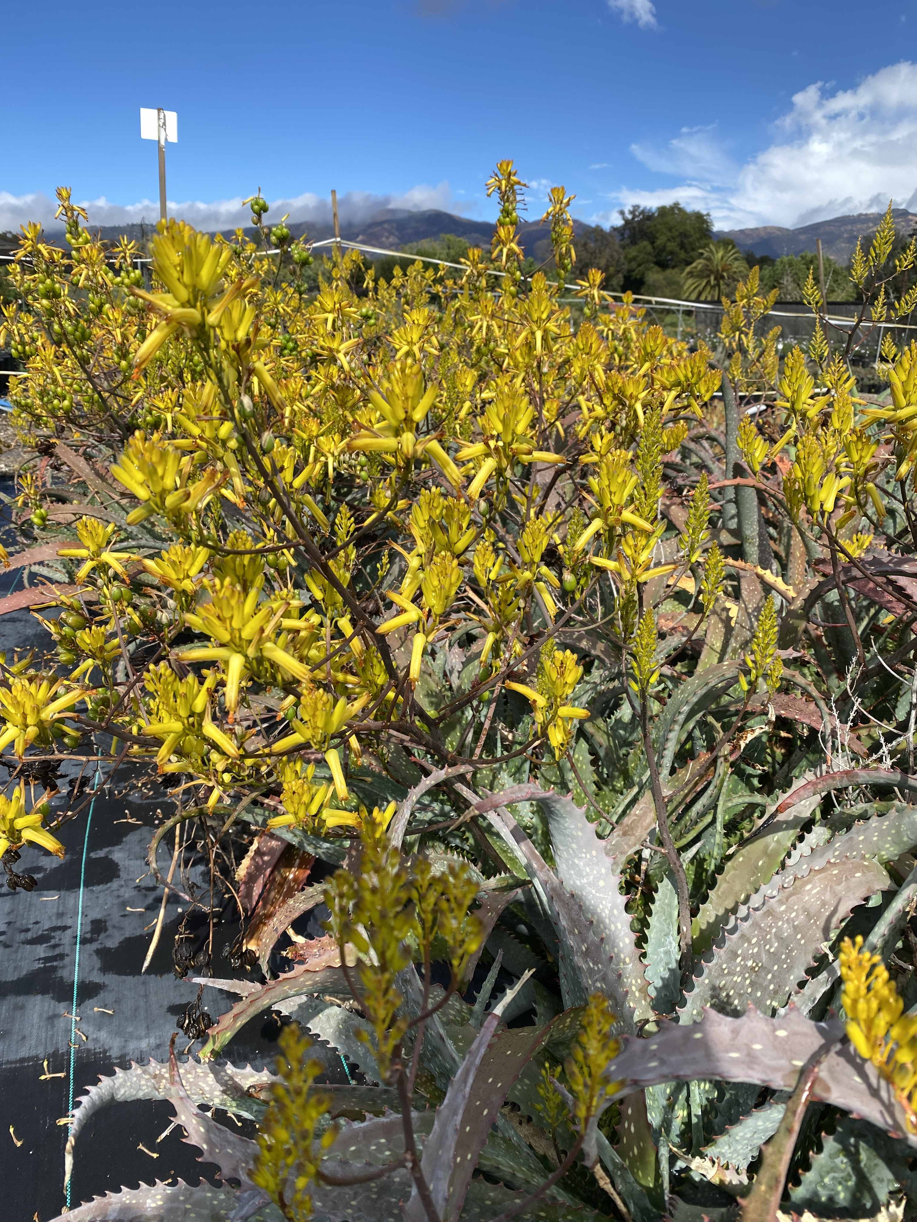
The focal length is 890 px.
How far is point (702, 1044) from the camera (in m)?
0.652
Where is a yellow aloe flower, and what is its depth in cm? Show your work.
Position in the image: (241, 634)
Opposite edges: (202, 583), (303, 682)
Span in the image = √((303 - 202)² + (682 - 583)²) = 141 px
Real span ≈ 11.9 cm
Distance = focal length · real span / span in the image = 890 · 11.9 / 141 = 75.1 cm
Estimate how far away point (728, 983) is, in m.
0.886
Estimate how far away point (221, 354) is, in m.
0.699
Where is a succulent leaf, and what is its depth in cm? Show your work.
Position in the image: (158, 1086)
Opposite edges: (75, 1109), (273, 1074)
Span in the image = √((273 - 75)² + (1109 - 1074)²) = 201 px
Real span ≈ 20.1 cm
Distance = focal length · real span / span in the image = 890 · 20.1 / 201 = 89.0 cm
